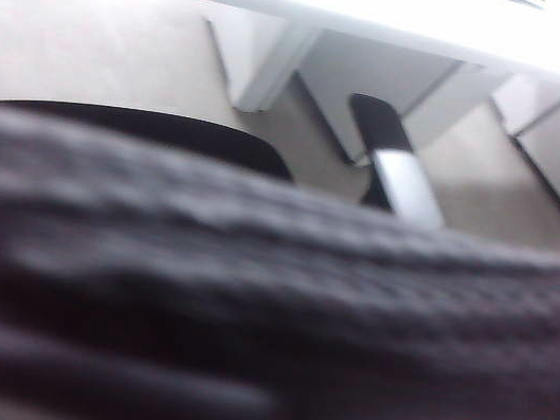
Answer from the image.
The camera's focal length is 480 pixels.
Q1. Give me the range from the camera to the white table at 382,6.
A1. 0.57 m

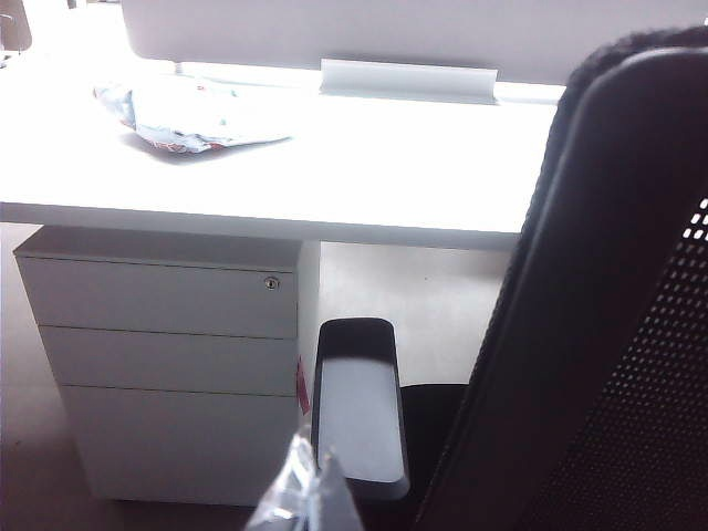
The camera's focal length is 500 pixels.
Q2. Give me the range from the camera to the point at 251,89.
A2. 1.05 m

